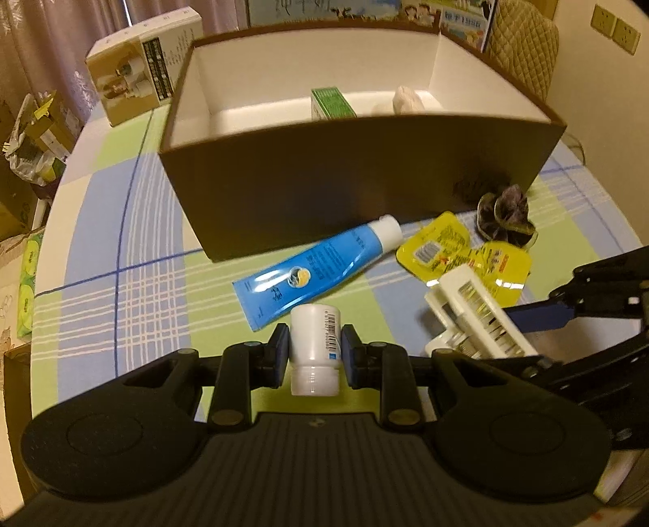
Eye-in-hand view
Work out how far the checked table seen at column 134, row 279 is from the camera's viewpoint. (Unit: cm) It's 24.1 cm away.
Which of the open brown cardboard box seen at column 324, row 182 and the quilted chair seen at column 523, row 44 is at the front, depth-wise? I'd say the open brown cardboard box.
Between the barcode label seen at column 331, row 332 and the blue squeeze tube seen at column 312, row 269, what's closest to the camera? The barcode label sits closer.
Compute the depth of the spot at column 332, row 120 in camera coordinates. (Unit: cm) 16.2 cm or so.
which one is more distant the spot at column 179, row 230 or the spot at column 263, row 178 That's the spot at column 179, row 230.
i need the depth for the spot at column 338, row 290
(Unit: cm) Close to 23.9 cm.
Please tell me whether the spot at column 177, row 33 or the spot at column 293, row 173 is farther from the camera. The spot at column 177, row 33, by depth.
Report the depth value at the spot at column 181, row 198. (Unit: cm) Its depth is about 18.3 cm.
